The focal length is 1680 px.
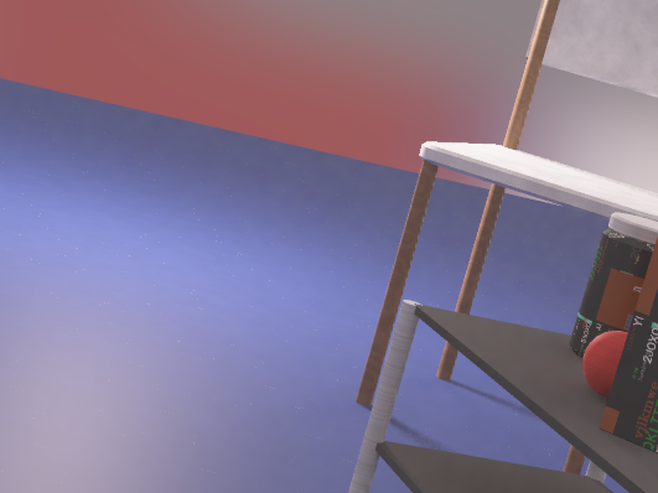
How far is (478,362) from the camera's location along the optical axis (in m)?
1.436

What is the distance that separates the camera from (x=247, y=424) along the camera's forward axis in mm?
2574

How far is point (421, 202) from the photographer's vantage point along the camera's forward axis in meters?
2.811

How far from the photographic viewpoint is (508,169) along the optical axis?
2.748 meters

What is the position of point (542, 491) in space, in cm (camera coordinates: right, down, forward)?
(20.2, 23.2, 159.9)

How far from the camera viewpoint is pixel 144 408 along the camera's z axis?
2.512 meters

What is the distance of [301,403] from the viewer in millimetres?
2778

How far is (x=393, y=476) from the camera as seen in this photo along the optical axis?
251.4 cm

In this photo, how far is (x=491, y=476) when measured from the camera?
1.601 meters

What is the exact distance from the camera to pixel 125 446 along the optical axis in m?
2.312
